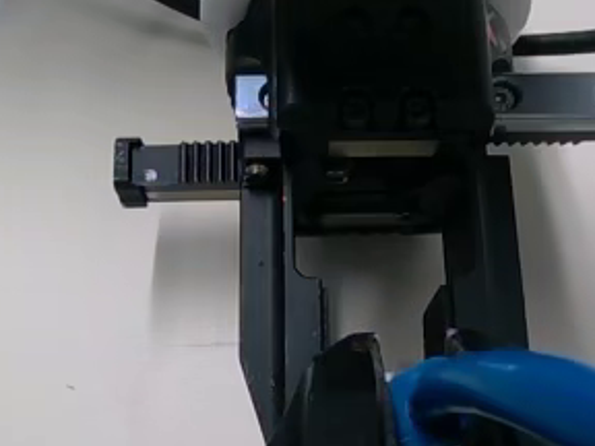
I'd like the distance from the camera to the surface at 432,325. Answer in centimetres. 15.1 centimetres
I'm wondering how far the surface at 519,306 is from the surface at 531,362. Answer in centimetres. 6.8 centimetres
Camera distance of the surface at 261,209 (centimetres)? 14.1 centimetres
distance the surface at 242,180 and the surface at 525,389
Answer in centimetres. 8.7 centimetres
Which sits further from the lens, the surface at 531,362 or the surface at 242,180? The surface at 242,180
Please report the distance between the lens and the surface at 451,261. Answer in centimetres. 14.4 centimetres
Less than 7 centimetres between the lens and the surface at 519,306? Nope
